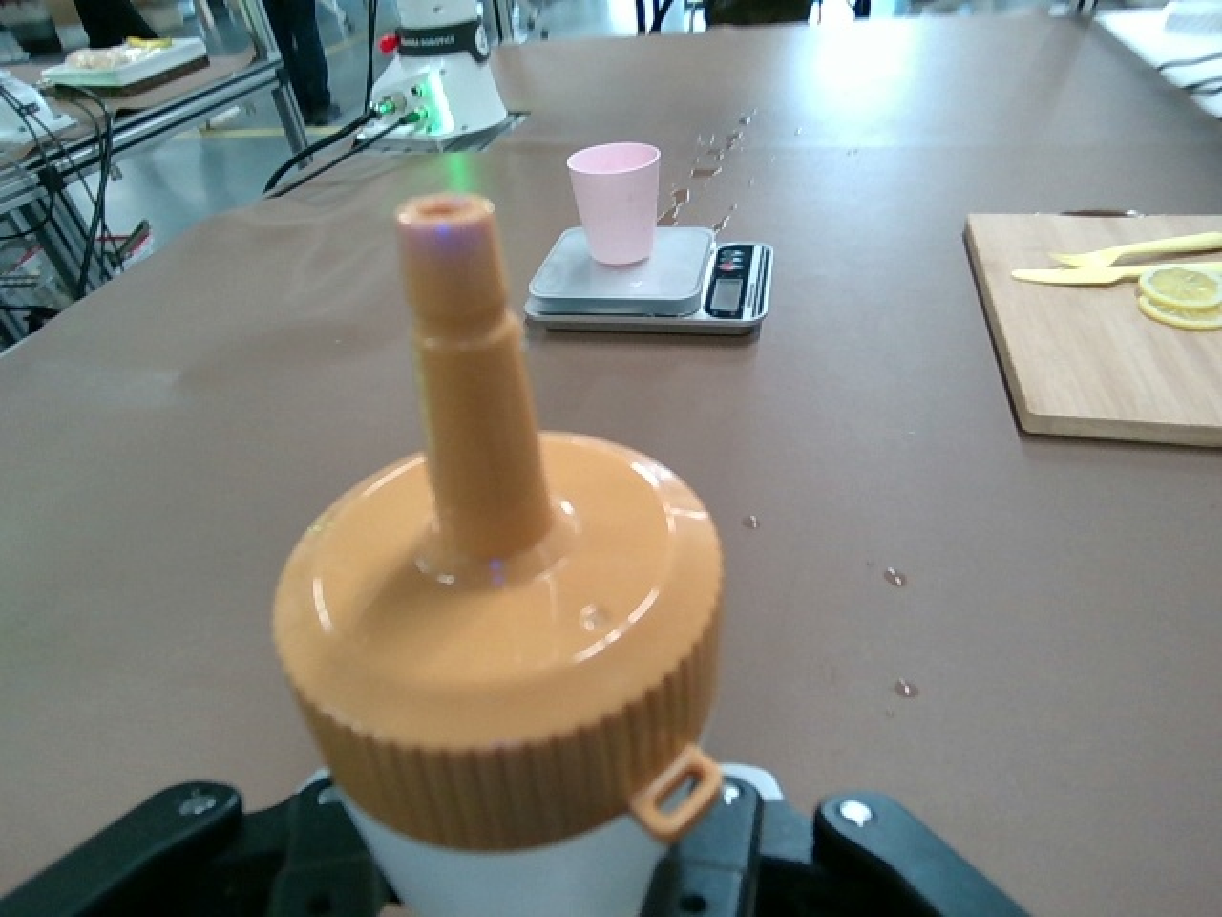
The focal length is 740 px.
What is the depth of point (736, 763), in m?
0.326
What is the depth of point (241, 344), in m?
0.663
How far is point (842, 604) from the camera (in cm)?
38.7
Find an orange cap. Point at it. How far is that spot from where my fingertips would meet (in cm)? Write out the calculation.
Where the fingertips would meet: pixel (566, 730), depth ≈ 16.4 cm
Orange cap: pixel (503, 652), depth ≈ 7.6 cm
Ahead = object depth - fingertip depth = 7.6 - 16.4 = -8.8 cm
Right of the fingertips ≈ -0.1 cm
Down from the fingertips ≈ -4.0 cm
Straight-line distance = sqrt(ahead^2 + right^2 + down^2) = sqrt((-8.8)^2 + (-0.1)^2 + (-4.0)^2) = 9.7 cm
